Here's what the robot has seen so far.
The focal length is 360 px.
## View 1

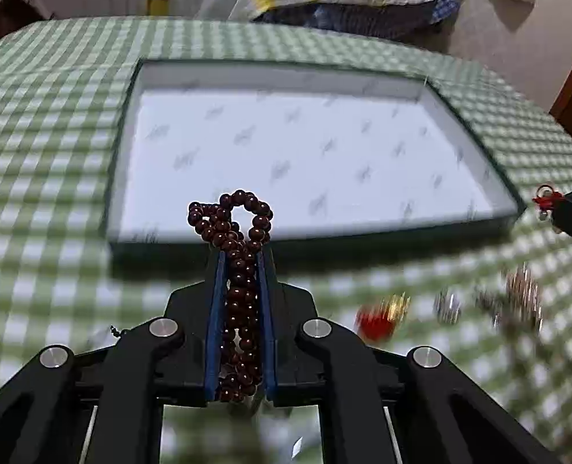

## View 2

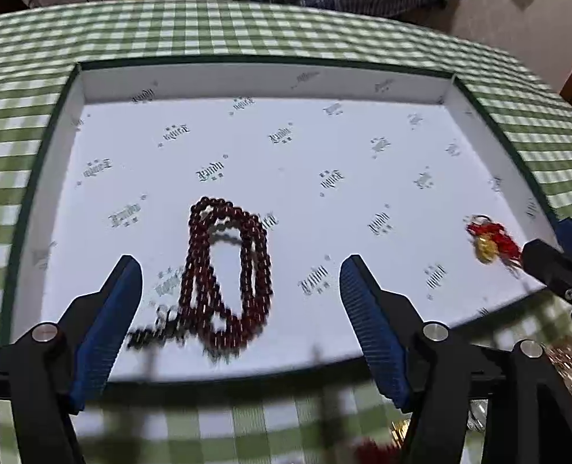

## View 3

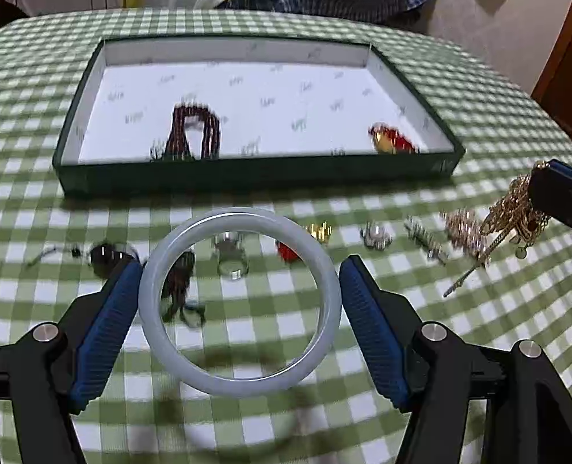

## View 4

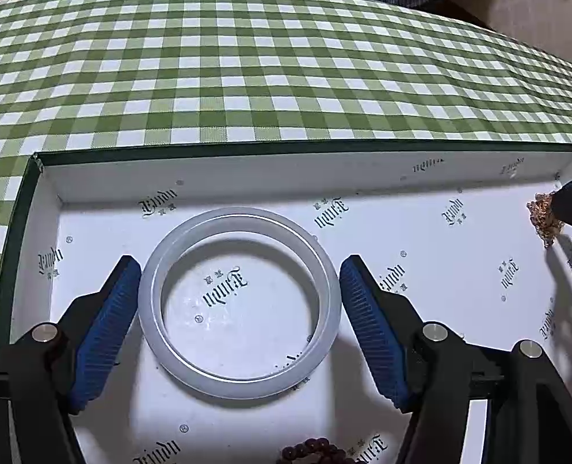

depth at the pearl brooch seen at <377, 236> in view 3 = 251 mm
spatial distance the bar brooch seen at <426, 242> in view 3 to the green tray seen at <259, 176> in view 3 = 137 mm
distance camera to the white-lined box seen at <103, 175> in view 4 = 128 mm
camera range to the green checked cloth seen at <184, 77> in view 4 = 209 mm
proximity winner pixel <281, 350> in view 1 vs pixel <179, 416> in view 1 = pixel <281, 350> in view 1
